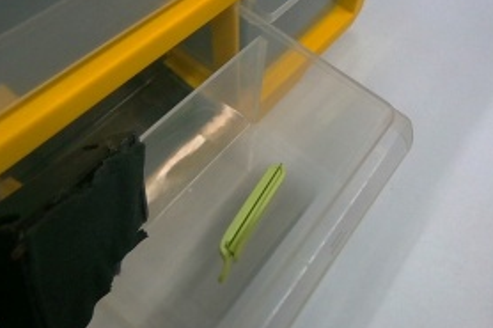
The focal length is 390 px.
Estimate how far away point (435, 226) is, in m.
0.241
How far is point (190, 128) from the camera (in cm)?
16.7
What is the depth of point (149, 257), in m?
0.207
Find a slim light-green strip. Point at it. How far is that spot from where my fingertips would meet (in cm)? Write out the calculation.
Where the fingertips would meet: at (332, 155), depth ≈ 11.2 cm
Slim light-green strip: at (254, 213), depth ≈ 19.2 cm
Ahead = object depth - fingertip depth = 19.2 - 11.2 = 8.0 cm
Right of the fingertips ≈ -3.1 cm
Down from the fingertips ≈ 3.4 cm
Straight-line distance = √(ahead² + right² + down²) = √(8.0² + (-3.1)² + 3.4²) = 9.2 cm
